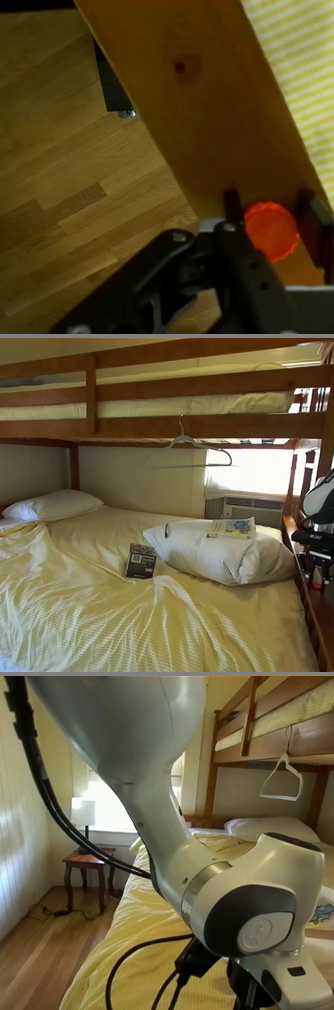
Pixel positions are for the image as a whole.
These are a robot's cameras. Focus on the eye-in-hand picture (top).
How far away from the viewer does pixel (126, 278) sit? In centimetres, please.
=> 10.0
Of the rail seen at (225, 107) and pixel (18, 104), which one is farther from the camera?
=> pixel (18, 104)
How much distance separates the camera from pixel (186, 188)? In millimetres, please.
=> 170
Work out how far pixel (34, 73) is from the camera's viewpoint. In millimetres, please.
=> 1070
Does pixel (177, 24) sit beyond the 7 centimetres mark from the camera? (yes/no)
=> Yes
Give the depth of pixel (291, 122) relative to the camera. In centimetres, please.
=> 15.5
